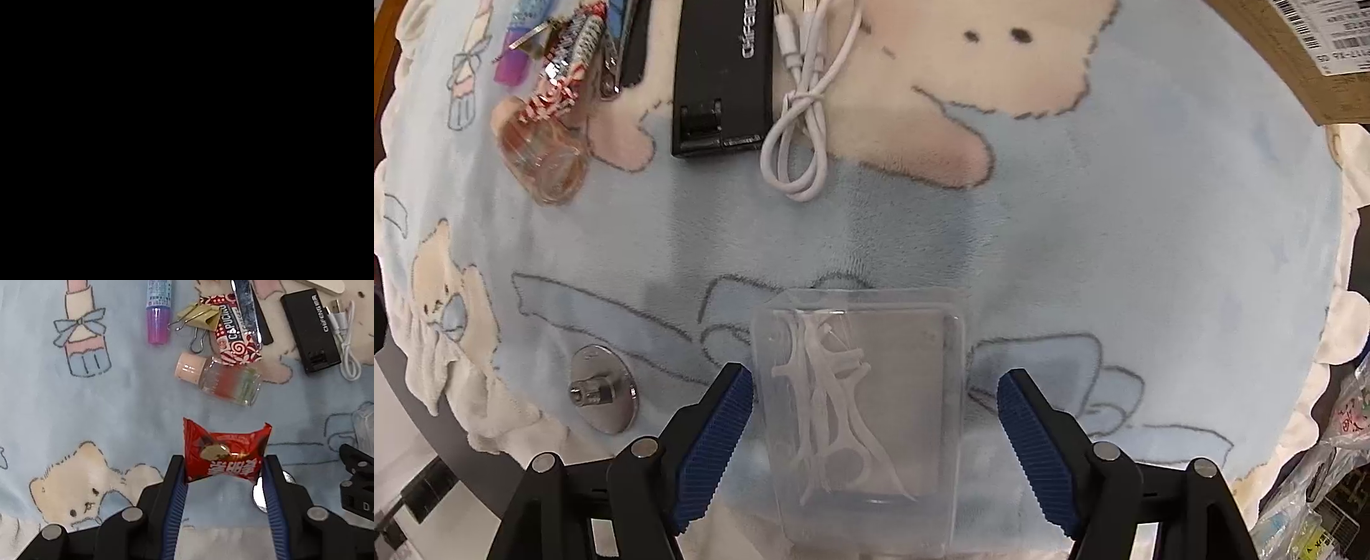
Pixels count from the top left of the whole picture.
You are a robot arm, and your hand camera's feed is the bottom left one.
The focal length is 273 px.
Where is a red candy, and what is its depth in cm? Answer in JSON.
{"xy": [226, 456], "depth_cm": 10.1}
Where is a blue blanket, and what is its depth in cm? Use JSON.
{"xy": [40, 374], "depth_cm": 16.9}
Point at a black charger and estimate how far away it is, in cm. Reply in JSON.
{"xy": [309, 330], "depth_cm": 19.0}
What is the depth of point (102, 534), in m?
0.063
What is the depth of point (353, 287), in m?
0.202
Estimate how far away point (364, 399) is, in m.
0.202
